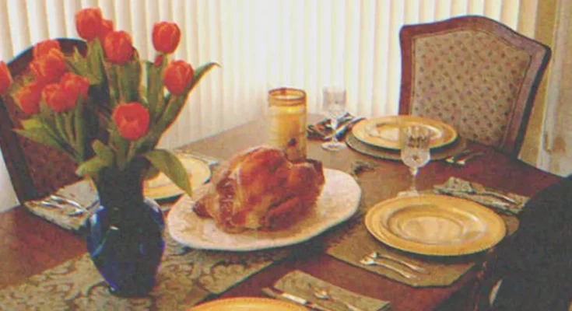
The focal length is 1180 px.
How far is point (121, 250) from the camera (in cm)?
229.8
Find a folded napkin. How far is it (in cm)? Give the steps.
Position in the image: (480, 196)
Edges: (433, 186), (523, 206)
Size in pixels = sqrt((523 - 433)^2 + (206 - 186)^2) = 92 px
Real size: about 21.3 cm
Depth = focal length * real size / size in pixels = 1180 * 21.3 / 92 = 273.2 cm
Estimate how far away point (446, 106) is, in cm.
348.9
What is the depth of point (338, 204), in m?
2.671
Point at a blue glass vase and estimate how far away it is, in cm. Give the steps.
Position in the image: (125, 232)
Edges: (122, 170), (130, 296)
Size in pixels = sqrt((130 - 122)^2 + (296 - 170)^2) = 126 px
Real size: about 24.6 cm
Depth = focal length * real size / size in pixels = 1180 * 24.6 / 126 = 230.4 cm
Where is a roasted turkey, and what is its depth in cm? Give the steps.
Position in the image: (260, 190)
Edges: (194, 204), (322, 178)
Size in pixels = sqrt((322 - 194)^2 + (204 - 178)^2) = 131 px
Real size: about 27.7 cm
Depth = focal length * real size / size in pixels = 1180 * 27.7 / 131 = 249.5 cm
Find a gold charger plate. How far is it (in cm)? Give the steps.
Position in the image: (435, 225)
Edges: (365, 219), (505, 230)
Size in pixels = sqrt((505 - 365)^2 + (230 - 219)^2) = 140 px
Real size: about 30.8 cm
Depth = focal length * real size / size in pixels = 1180 * 30.8 / 140 = 259.6 cm
